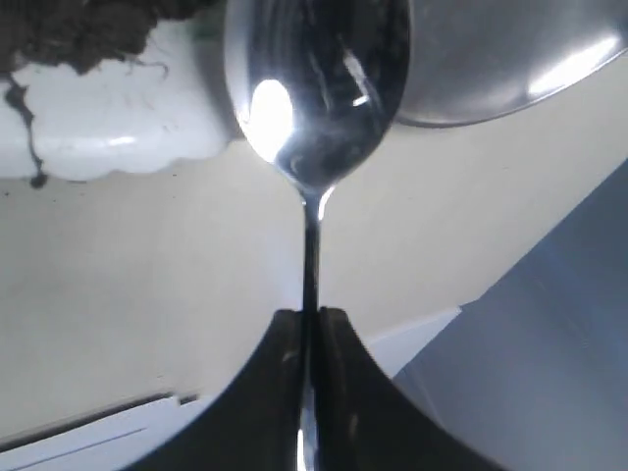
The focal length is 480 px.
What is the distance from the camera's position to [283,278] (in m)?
0.398

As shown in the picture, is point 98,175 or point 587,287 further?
point 587,287

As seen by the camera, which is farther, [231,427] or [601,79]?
[601,79]

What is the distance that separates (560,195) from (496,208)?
0.301ft

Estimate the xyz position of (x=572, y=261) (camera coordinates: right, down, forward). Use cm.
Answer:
(48.1, 8.5, 90.3)

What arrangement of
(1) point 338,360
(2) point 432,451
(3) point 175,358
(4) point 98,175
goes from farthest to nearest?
1. (3) point 175,358
2. (4) point 98,175
3. (1) point 338,360
4. (2) point 432,451

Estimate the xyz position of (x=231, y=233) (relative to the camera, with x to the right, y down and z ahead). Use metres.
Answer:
(-0.053, 0.011, 0.313)

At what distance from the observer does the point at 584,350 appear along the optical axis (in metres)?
0.924

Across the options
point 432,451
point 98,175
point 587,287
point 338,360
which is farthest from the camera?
point 587,287

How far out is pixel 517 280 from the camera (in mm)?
995

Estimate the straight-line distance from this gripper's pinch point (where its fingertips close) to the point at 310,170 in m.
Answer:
0.043

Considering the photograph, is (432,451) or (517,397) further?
(517,397)

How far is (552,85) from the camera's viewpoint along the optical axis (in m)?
0.288

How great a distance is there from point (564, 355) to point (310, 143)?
40.26 inches

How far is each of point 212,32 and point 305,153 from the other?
4.3 centimetres

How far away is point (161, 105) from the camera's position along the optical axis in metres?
0.117

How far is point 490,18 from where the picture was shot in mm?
245

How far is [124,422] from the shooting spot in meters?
0.509

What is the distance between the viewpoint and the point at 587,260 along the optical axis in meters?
0.882

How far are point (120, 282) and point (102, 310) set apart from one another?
0.034 meters

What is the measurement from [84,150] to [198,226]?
0.185 metres

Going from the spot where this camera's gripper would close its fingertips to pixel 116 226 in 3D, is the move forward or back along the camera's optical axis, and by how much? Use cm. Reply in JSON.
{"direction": "forward", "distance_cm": 14.3}

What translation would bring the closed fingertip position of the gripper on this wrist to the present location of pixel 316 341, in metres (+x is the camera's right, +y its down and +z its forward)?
(0.001, -0.005, -0.019)

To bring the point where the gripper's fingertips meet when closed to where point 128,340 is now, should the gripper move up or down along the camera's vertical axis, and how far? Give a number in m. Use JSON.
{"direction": "down", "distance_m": 0.064}

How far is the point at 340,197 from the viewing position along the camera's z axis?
33.2 centimetres

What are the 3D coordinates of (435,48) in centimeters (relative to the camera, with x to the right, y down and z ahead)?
(6.2, -8.5, 24.7)

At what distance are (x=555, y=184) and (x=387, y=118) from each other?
419 millimetres
